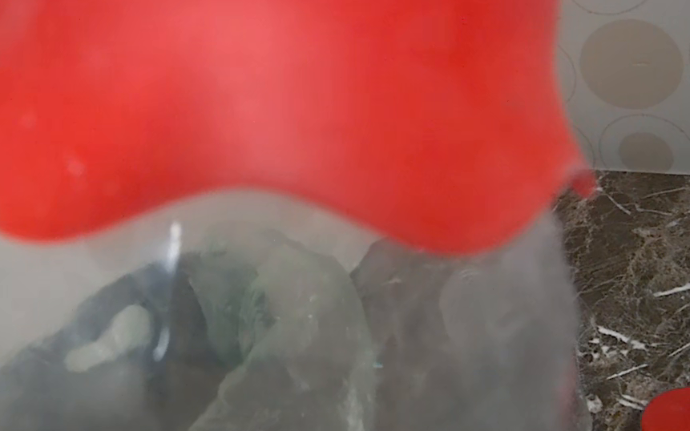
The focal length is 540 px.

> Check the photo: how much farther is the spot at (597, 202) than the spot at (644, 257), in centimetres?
9.2
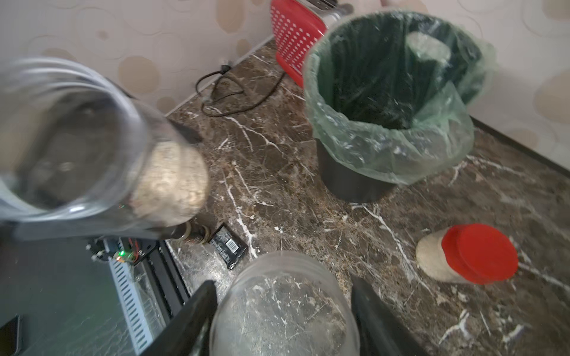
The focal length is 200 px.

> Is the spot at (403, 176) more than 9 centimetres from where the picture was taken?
Yes.
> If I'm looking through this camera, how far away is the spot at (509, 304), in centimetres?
32.6
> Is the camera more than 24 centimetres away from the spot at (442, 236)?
Yes.
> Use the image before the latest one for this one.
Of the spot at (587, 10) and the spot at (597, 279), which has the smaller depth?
spot at (597, 279)
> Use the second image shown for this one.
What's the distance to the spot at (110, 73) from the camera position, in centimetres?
53.8
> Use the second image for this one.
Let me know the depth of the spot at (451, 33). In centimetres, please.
25.4
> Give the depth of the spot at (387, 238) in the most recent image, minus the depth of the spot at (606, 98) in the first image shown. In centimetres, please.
-34.6
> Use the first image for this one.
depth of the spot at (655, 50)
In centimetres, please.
67.2
